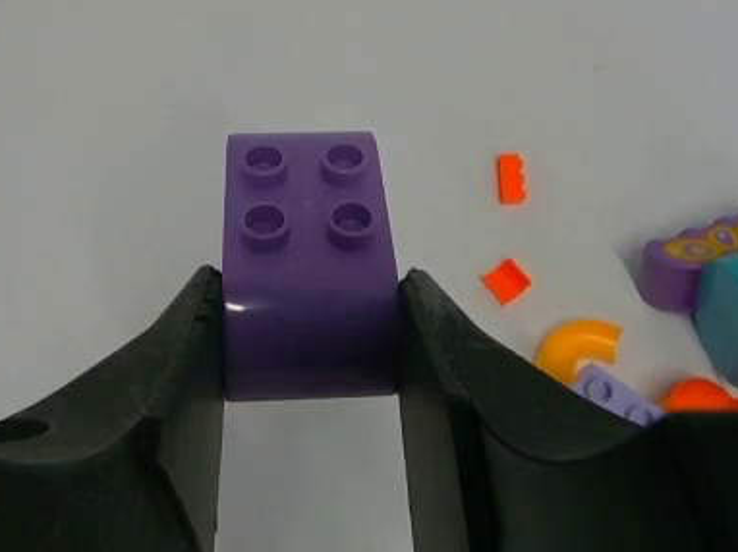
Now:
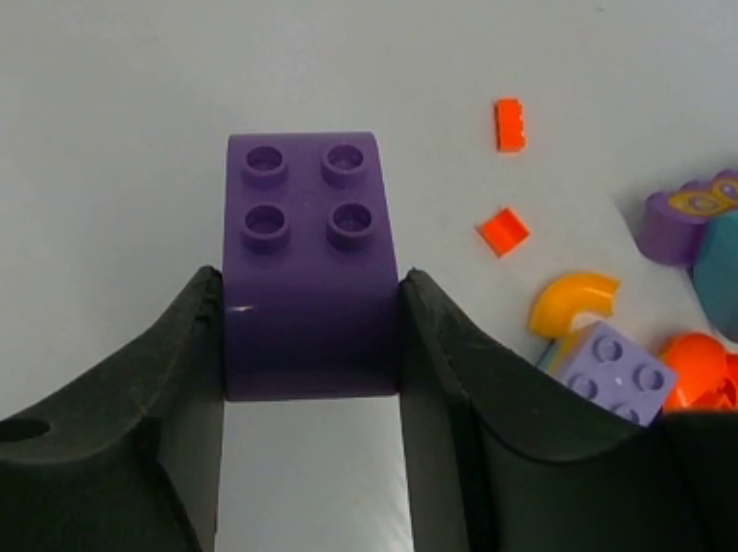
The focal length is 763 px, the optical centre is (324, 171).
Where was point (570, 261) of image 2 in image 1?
[573, 310]
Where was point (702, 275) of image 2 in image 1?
[703, 321]
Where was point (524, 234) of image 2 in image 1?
[527, 283]
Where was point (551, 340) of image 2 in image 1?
hidden
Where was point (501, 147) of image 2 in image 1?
[503, 200]
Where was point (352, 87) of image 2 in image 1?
hidden
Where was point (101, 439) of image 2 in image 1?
on the gripper
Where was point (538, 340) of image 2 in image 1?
hidden
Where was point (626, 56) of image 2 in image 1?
[621, 110]
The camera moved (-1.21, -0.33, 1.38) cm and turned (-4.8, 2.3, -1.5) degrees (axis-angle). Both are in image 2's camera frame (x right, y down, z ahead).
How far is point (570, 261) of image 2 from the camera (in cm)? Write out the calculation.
Match in image 1: (573, 310)
Lens distortion: small
Without the rotation = (573, 310) rotated by (4.8, -2.3, 1.5) degrees = (534, 249)
Disparity in x = 534 − 570 = -36 px
Pixels from centre = 534 − 324 = 210 px
Depth = (focal length × move right − pixels from centre × move ahead) / disparity = (763 × (-1.21) − 210 × 1.38) / (-36) = (-923.23 − 289.8) / (-36) = -1213.03 / (-36) = 33.7 cm
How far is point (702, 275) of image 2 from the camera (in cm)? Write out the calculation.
Match in image 1: (703, 321)
Lens distortion: small
Without the rotation = (703, 321) rotated by (4.8, -2.3, 1.5) degrees = (658, 262)
Disparity in x = 658 − 702 = -44 px
Pixels from centre = 658 − 324 = 334 px
Depth = (focal length × move right − pixels from centre × move ahead) / disparity = (763 × (-1.21) − 334 × 1.38) / (-44) = (-923.23 − 460.92) / (-44) = -1384.15 / (-44) = 31.5 cm
